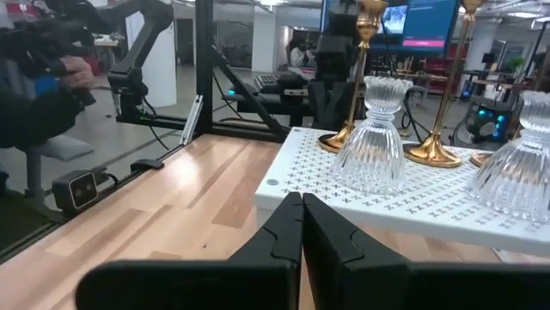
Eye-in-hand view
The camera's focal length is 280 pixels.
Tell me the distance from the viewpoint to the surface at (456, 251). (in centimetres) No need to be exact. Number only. 38
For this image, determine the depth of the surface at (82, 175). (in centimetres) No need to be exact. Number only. 40
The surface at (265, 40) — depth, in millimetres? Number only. 3923
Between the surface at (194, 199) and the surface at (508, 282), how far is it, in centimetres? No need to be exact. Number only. 46
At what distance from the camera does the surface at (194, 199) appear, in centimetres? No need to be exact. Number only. 46
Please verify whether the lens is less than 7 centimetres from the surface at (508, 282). Yes
